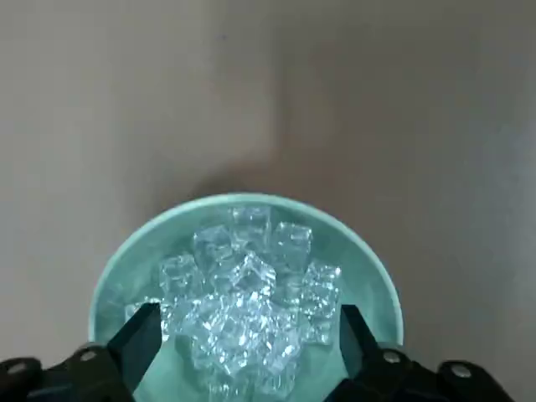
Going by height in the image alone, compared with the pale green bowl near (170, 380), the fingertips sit higher.
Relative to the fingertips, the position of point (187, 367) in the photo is lower.
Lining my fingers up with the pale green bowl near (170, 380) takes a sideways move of 1.7 in left.
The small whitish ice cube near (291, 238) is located 1.6 in from the end effector's fingertips.
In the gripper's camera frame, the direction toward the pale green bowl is down.
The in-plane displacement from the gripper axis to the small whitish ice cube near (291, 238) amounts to 0.7 in right and 1.3 in up.
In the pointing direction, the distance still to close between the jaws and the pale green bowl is 0.3 in.
